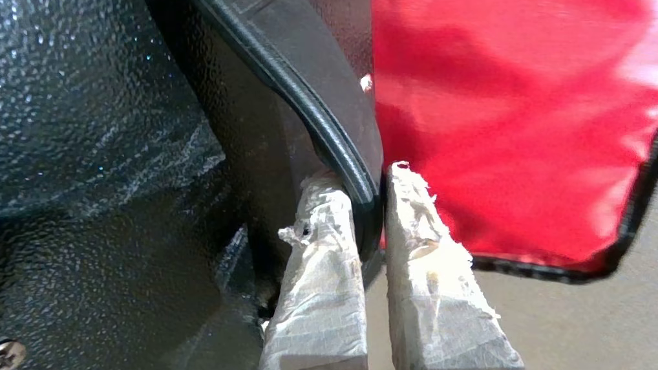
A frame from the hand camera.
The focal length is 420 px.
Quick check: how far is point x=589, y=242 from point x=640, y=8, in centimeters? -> 13.6
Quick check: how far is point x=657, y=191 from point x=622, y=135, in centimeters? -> 4.0
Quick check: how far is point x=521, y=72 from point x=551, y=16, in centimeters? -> 2.9
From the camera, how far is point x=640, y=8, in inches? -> 7.7
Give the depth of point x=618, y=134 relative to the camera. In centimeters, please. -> 22.4
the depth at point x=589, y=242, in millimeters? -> 259
